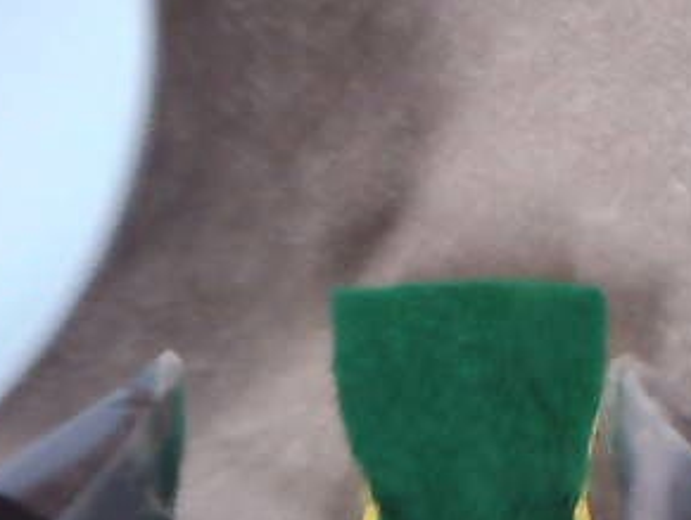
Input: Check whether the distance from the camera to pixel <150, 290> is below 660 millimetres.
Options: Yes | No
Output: Yes
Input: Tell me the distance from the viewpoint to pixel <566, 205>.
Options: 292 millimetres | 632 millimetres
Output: 292 millimetres
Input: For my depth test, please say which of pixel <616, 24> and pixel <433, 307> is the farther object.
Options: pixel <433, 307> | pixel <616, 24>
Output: pixel <616, 24>
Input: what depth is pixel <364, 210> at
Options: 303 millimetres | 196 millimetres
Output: 303 millimetres
